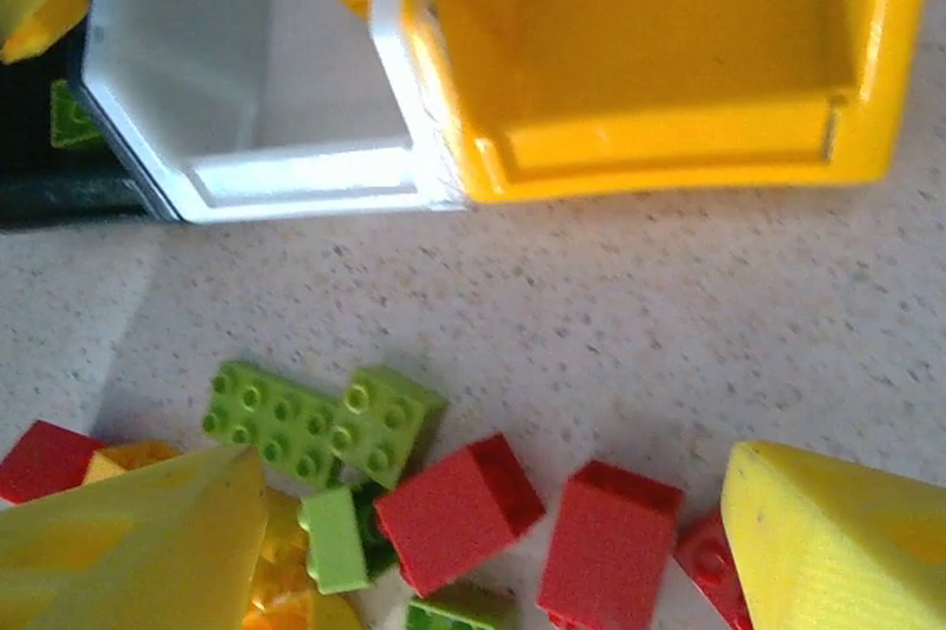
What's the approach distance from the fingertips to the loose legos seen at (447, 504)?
approx. 7.6cm
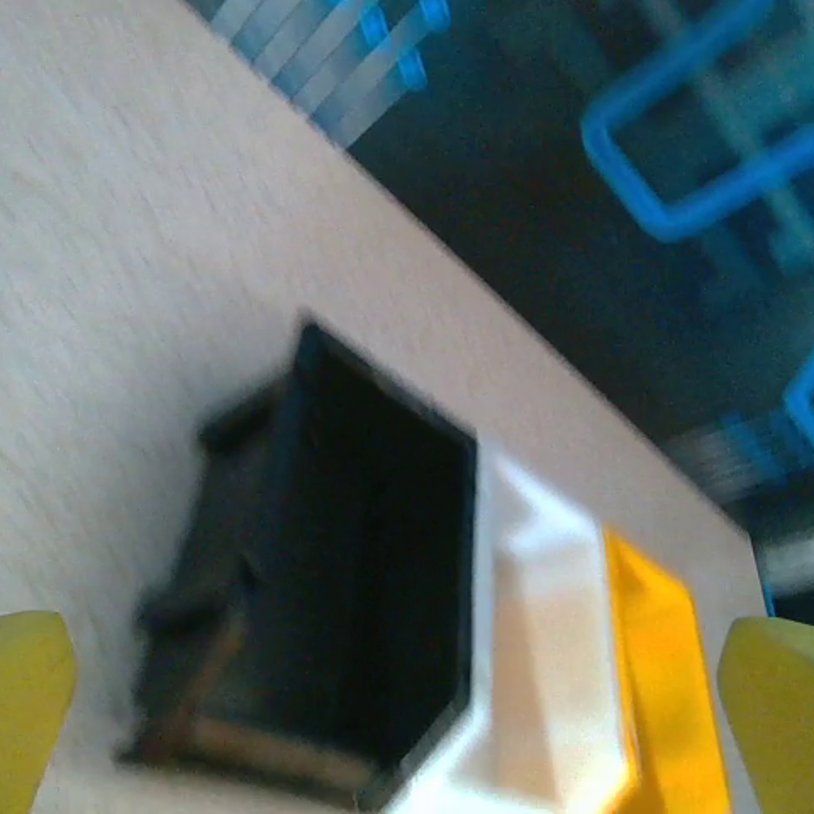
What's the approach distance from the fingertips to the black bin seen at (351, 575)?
approx. 20.5cm
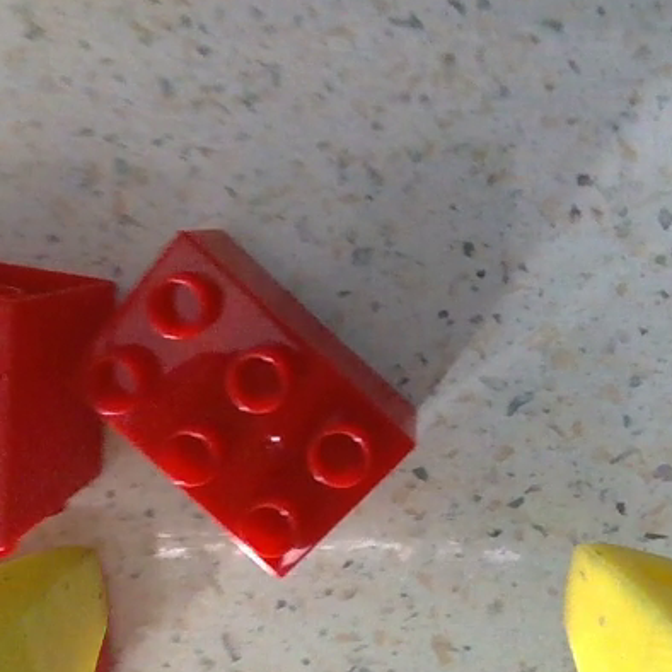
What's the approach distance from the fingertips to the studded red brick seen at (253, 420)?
approx. 1.7cm
